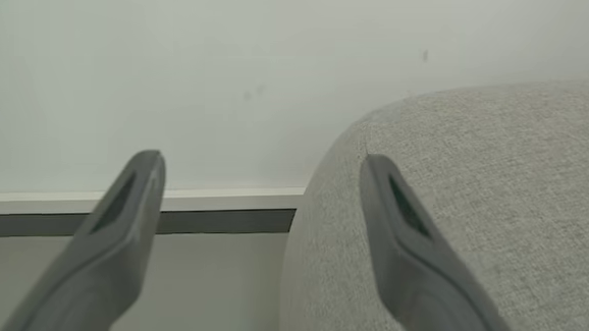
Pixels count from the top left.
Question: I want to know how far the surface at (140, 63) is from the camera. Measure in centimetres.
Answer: ~52.6 centimetres

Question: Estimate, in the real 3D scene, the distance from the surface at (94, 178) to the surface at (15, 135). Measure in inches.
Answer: ~4.1 inches

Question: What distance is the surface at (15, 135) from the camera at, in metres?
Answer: ~0.566 metres

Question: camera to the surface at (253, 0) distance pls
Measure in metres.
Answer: ~0.496 metres

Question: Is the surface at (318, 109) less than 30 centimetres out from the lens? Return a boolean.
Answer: false

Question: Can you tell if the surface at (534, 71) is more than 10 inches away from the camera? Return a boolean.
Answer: true

